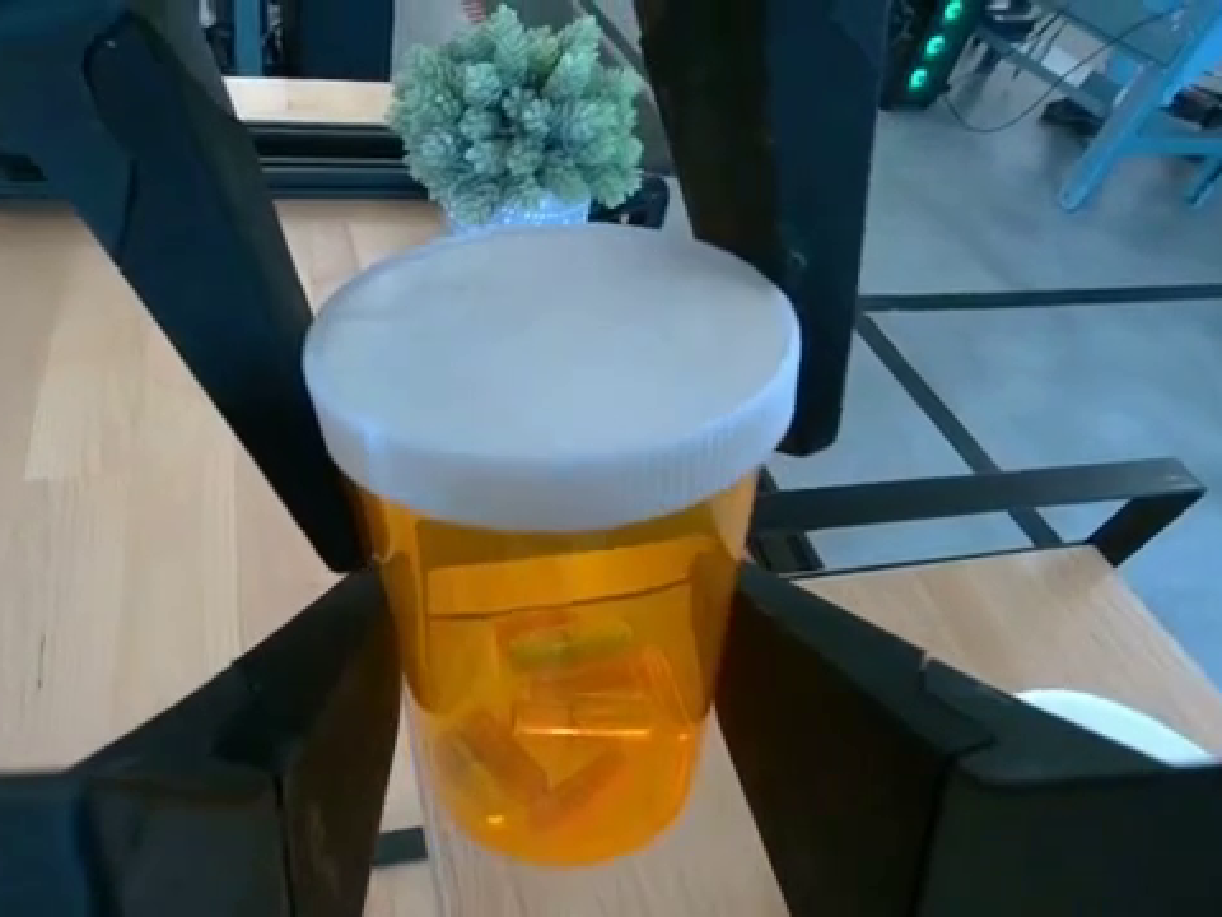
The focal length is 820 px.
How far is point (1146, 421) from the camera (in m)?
1.923
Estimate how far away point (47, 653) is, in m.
0.317
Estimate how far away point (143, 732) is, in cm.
6.1
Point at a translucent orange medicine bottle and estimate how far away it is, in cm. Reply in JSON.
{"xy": [551, 368], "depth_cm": 8.1}
